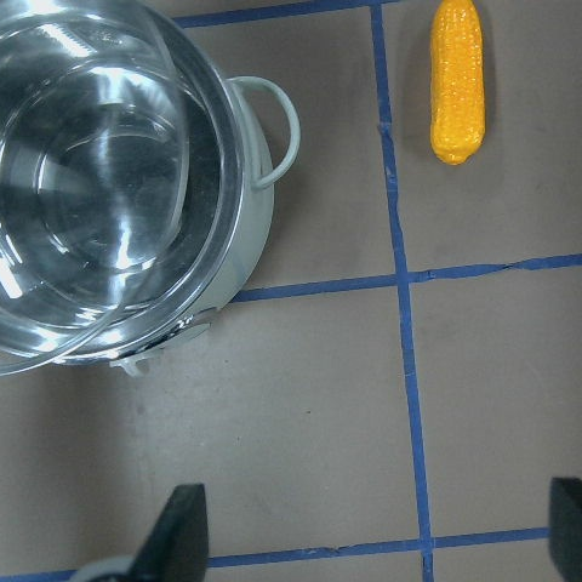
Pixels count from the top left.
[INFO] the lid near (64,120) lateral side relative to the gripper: Left
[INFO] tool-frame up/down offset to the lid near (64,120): Up: 16.4 cm
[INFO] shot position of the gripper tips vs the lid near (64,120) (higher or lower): Lower
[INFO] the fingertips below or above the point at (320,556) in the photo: Above
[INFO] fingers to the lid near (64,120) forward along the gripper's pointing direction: 29.0 cm
